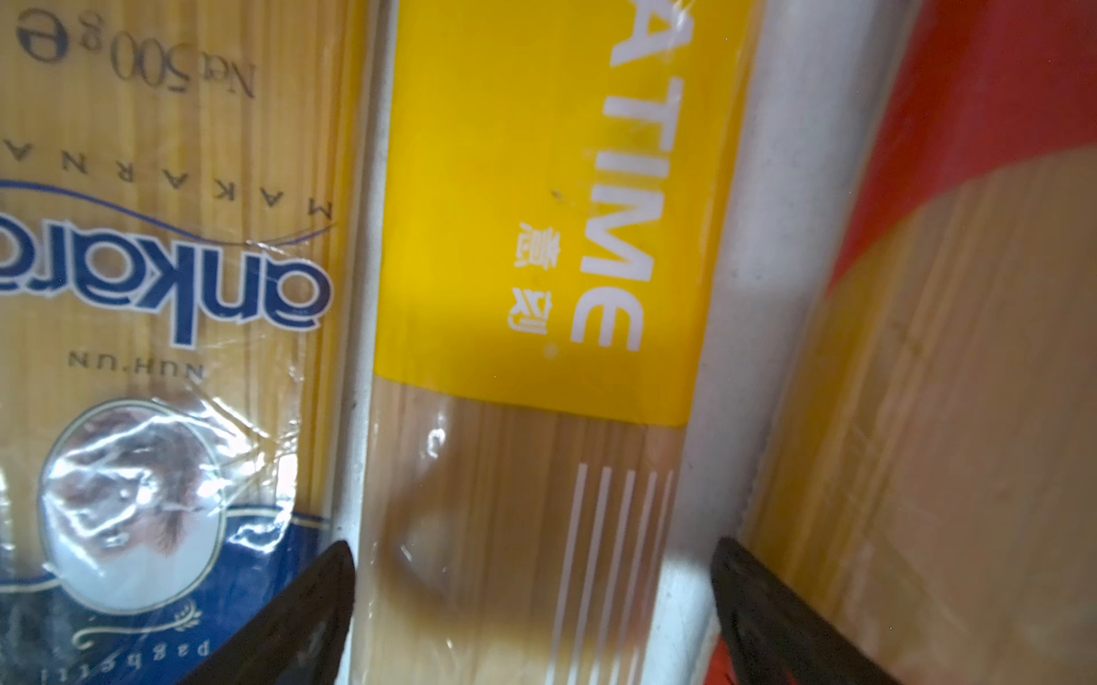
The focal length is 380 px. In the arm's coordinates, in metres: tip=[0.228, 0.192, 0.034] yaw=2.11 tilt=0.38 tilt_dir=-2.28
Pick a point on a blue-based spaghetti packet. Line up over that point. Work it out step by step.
Blue-based spaghetti packet: at (149, 283)
Spot straight below the gripper: (522, 560)
Gap right in the image ≈ -0.088 m
Gap up in the image ≈ 0.063 m
Image right, in the arm's axes = (cos(yaw), sin(yaw)) = (cos(2.11), sin(2.11)) = (-0.513, 0.858)
Image up, in the arm's axes = (-sin(yaw), cos(yaw)) = (-0.858, -0.513)
Move = gap right · image right + gap up · image up = -0.088 · (-0.513, 0.858) + 0.063 · (-0.858, -0.513) = (-0.009, -0.108) m
Goal = tip + move = (0.228, 0.192) + (-0.009, -0.108) = (0.219, 0.084) m
Length of the move = √((-0.009)² + (-0.108)²) = 0.108 m
Lined up to begin with (within 0.02 m)? 0.108 ≥ 0.02, so no
